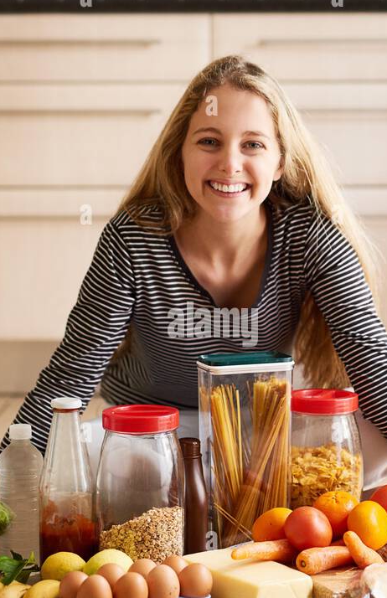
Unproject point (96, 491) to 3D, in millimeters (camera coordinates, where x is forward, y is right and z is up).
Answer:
(1802, -142, -282)

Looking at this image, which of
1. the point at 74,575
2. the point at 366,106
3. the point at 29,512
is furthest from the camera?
the point at 366,106

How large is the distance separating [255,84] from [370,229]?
1273 millimetres

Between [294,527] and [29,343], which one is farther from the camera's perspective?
[29,343]

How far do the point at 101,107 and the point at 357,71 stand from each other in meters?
0.66

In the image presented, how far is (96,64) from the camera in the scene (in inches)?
127

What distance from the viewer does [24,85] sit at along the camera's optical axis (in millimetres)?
3228

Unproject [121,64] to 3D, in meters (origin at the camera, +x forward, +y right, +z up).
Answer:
(3.21, -0.18, 0.60)

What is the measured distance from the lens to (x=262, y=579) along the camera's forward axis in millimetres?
1656

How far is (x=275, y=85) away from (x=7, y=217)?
1.39 meters

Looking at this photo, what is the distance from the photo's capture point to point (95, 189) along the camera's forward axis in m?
3.24

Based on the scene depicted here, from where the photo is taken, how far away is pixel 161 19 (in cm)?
320

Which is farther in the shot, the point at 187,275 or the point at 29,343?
the point at 29,343

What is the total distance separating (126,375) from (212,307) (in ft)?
0.97

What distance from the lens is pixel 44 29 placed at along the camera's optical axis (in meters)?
3.21

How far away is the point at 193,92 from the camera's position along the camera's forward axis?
204 centimetres

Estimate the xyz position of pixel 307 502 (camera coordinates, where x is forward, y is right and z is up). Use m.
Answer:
(1.87, 0.17, -0.31)

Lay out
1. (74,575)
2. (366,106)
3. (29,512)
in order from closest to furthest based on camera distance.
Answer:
(74,575) < (29,512) < (366,106)

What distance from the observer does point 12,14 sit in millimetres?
3222

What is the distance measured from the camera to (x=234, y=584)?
65.6 inches

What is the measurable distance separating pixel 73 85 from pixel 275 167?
132cm

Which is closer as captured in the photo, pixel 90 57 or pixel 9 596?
pixel 9 596

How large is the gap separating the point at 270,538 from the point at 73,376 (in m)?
0.45
